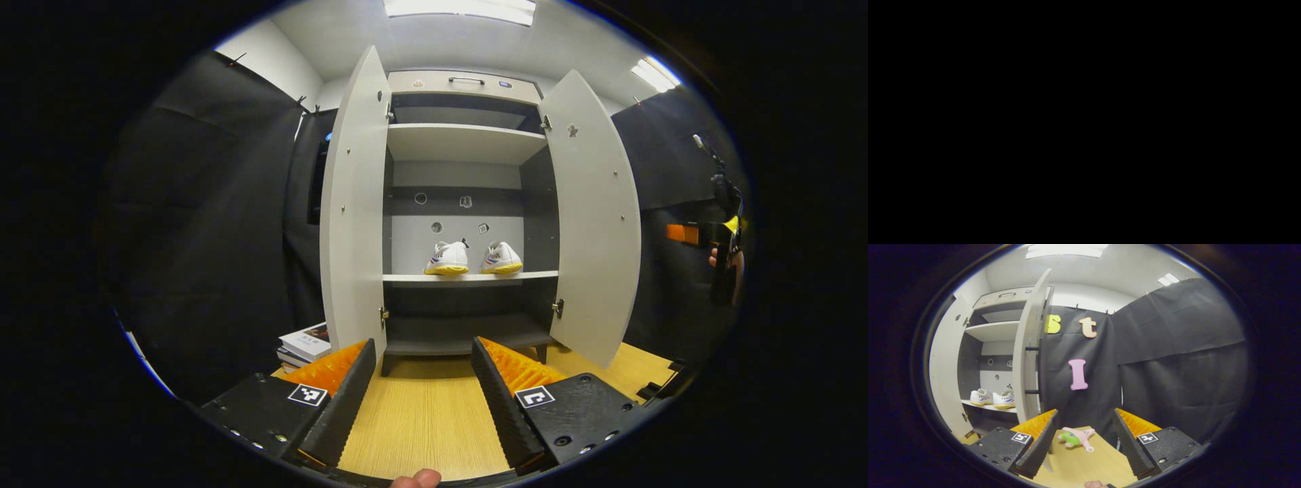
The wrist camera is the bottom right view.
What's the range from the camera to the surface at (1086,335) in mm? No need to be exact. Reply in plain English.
That's 1105 mm.

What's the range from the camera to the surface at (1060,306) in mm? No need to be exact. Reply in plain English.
That's 1076 mm.

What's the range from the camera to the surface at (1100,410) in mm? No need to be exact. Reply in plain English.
That's 1014 mm.

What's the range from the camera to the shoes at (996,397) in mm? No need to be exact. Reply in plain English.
That's 317 mm.

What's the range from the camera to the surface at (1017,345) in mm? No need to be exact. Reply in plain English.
That's 164 mm.

